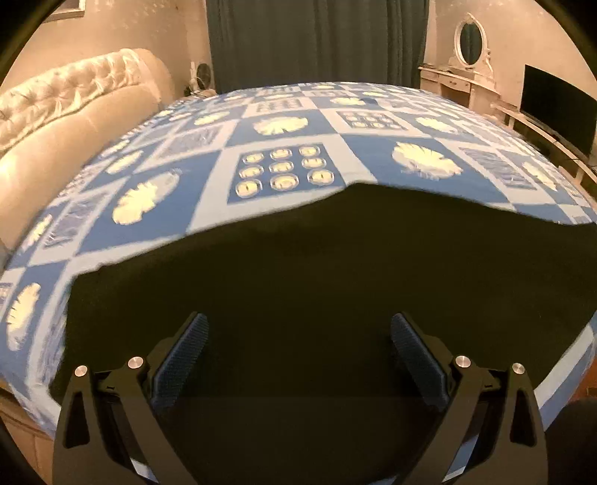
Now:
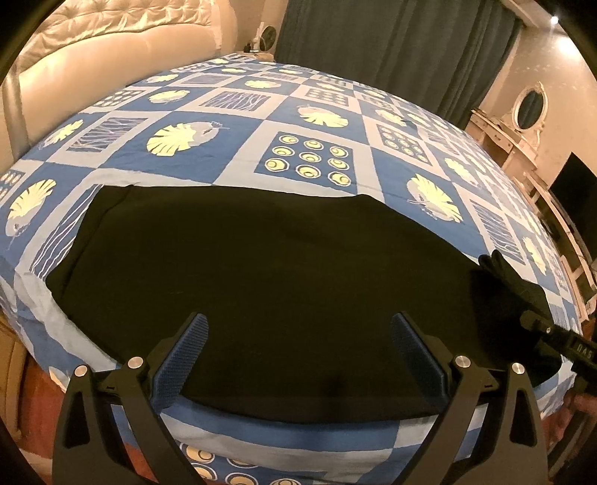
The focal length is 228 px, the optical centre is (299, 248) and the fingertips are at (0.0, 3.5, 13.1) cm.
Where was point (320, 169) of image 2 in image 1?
[297, 174]
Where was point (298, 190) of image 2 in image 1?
[280, 205]
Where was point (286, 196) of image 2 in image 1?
[269, 216]
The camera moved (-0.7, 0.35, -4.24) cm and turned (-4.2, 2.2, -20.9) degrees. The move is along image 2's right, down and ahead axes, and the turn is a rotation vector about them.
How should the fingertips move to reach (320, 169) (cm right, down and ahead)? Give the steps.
Match in image 1: (297, 174)
Lens distortion: too large to triangulate
Depth by eye: about 32.5 cm
Right of the camera: about 3.2 cm
Down from the camera: about -11.8 cm
Offset = (right, down, depth) - fingertips = (3.2, -11.8, 32.5) - (0.0, 3.5, 13.1) = (3.2, -15.3, 19.4) cm
Between the fingers? no
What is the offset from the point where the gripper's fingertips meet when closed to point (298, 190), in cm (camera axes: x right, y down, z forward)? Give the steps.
Match in image 1: (280, 205)
Lens distortion: small
Corrected for the turn = (280, 205) rotated by (4.2, -2.2, 20.9) degrees = (291, 182)
Shift in y = 182 - 190 = -8 px, too small to triangulate
Depth by eye: about 28.1 cm
Right of the camera: about -0.1 cm
Down from the camera: about -7.3 cm
Offset = (right, down, depth) - fingertips = (-0.1, -7.3, 28.1) - (0.0, 3.5, 13.1) = (-0.1, -10.8, 15.0) cm
Between the fingers? no
